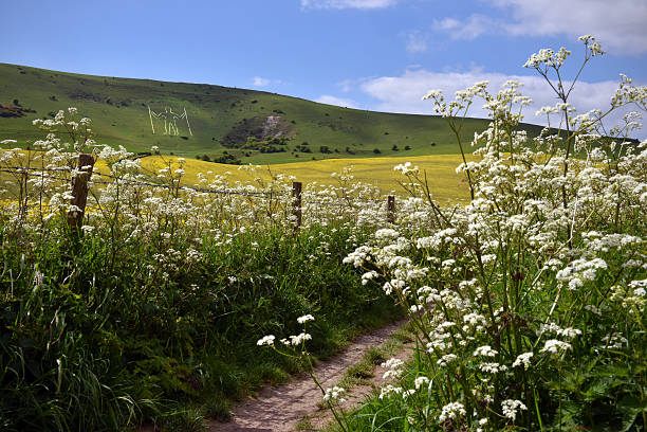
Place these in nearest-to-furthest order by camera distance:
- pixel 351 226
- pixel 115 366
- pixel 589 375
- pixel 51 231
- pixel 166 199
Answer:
1. pixel 589 375
2. pixel 115 366
3. pixel 51 231
4. pixel 166 199
5. pixel 351 226

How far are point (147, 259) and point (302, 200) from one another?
5605 millimetres

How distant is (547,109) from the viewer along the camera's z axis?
4.20 metres

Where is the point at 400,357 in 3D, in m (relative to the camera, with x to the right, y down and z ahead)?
(1.17, 2.16, 6.40)

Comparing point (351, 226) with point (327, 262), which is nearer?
point (327, 262)

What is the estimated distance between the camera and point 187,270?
5.42 meters

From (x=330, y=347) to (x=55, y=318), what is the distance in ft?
13.1

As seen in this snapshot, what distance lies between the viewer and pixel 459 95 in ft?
12.5

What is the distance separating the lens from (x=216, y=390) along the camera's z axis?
500 centimetres

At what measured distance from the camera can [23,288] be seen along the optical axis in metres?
4.05

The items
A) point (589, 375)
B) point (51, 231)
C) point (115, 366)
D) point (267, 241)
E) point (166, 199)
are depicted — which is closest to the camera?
point (589, 375)

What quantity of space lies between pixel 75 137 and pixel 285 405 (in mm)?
5088

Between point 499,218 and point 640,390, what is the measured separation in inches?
52.0

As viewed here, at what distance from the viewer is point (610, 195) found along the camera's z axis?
3217 millimetres

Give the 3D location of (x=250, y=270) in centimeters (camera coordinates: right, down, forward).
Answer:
(-119, 88, 674)

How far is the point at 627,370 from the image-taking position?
2367 mm

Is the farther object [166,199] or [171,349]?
[166,199]

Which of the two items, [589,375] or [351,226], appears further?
[351,226]

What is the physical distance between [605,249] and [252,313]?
4.77 meters

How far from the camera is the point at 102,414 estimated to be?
12.5ft

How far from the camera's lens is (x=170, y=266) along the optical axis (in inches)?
211

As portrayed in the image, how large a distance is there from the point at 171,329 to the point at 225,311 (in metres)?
1.00

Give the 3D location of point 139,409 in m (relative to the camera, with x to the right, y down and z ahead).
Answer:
(-1.78, 1.86, 4.03)
